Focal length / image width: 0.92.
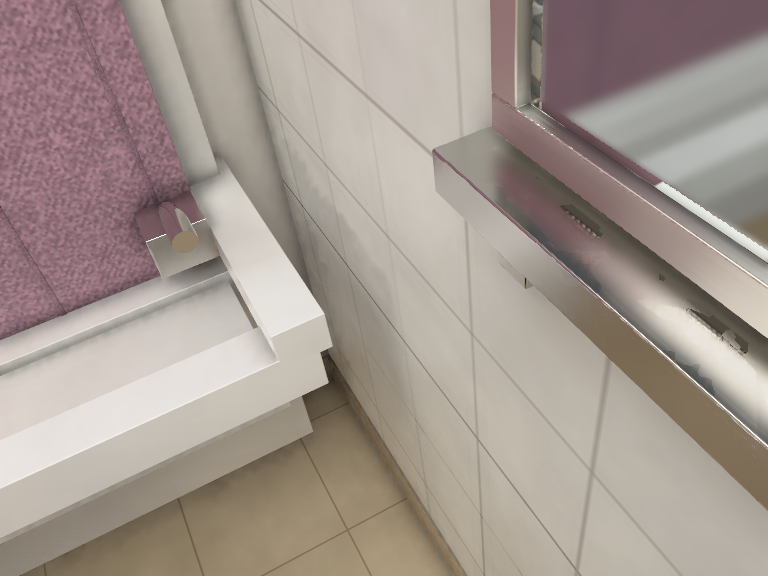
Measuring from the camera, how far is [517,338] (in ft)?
2.172

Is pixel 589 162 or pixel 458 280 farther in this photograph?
pixel 458 280

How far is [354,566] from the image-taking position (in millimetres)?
1427

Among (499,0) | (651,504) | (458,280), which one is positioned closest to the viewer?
(499,0)

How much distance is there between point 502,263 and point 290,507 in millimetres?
1134

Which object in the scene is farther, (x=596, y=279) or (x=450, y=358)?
(x=450, y=358)

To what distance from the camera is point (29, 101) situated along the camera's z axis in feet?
3.226

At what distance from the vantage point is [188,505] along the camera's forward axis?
1.574 meters

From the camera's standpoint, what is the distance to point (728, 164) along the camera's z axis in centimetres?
34.0

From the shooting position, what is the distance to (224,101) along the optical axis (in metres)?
1.232

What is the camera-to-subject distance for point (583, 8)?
389 mm

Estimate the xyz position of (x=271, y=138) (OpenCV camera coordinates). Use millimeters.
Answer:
(-210, -279, 1317)

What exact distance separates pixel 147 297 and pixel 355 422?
652mm

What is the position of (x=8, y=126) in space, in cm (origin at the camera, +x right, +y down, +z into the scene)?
(-52.6, -22.6, 99.0)

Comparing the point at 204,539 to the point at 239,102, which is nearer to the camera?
the point at 239,102

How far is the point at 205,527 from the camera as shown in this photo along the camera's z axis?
5.018 ft

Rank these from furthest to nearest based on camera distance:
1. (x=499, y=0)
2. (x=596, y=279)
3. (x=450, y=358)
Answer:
(x=450, y=358)
(x=499, y=0)
(x=596, y=279)

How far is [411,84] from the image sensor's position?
0.648 m

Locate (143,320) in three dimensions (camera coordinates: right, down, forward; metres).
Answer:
(-0.409, 0.055, 1.201)

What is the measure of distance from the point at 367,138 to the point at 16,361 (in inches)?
28.53

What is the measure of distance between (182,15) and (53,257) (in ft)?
1.434

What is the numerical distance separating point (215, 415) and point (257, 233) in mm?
293

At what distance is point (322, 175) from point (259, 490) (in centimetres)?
81.9
